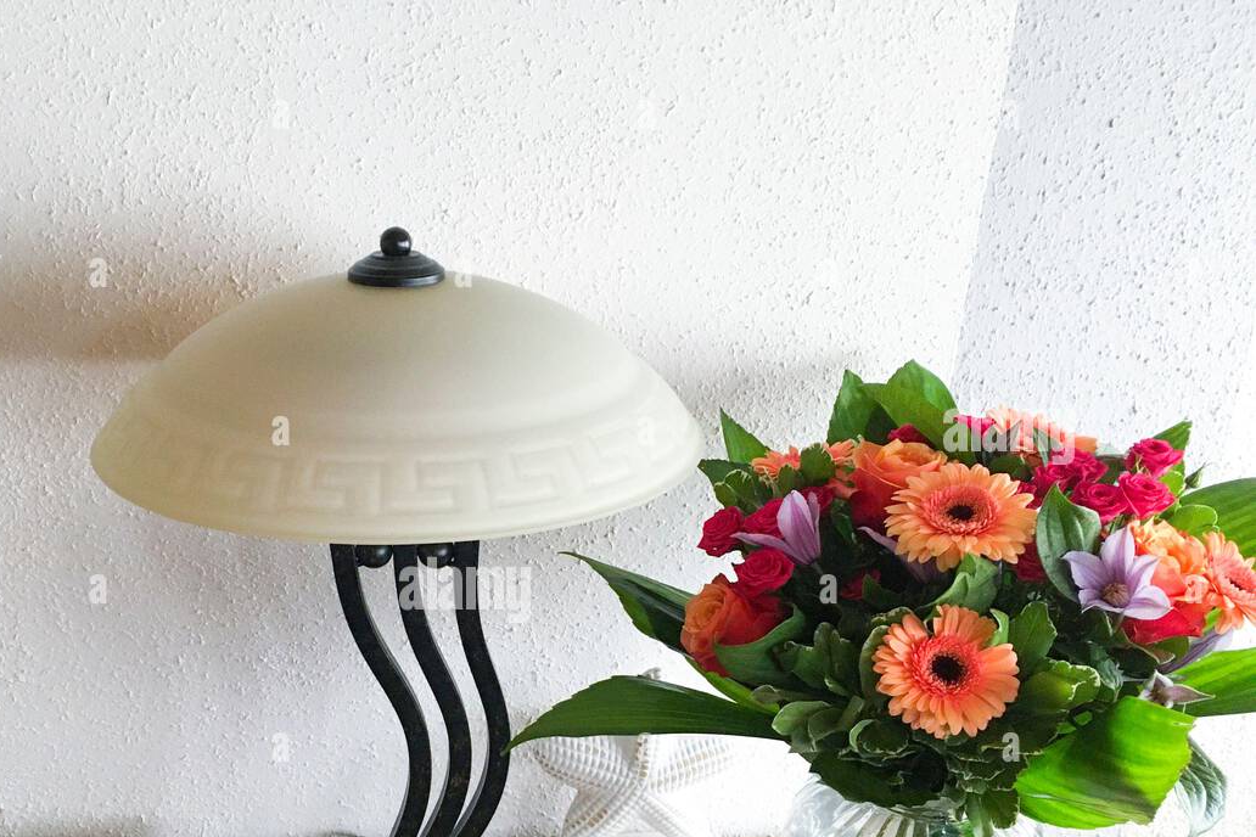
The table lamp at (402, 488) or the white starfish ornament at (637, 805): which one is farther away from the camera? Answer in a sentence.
From the camera's viewpoint, the farther of the table lamp at (402, 488) and the white starfish ornament at (637, 805) is the white starfish ornament.

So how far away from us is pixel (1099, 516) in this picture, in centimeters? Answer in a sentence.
In camera coordinates, pixel (1099, 516) has a depth of 86.3 cm.

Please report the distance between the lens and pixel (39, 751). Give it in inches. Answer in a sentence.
The depth of pixel (39, 751) is 43.7 in.

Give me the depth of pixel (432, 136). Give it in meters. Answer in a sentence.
From the lens, pixel (432, 136) is about 0.994 m away.

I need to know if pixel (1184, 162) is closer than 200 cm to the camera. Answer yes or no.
yes

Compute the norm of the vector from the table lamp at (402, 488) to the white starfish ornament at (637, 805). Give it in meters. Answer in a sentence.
Measured in 3D, the distance from the table lamp at (402, 488) to the white starfish ornament at (637, 805) is 0.342 m.

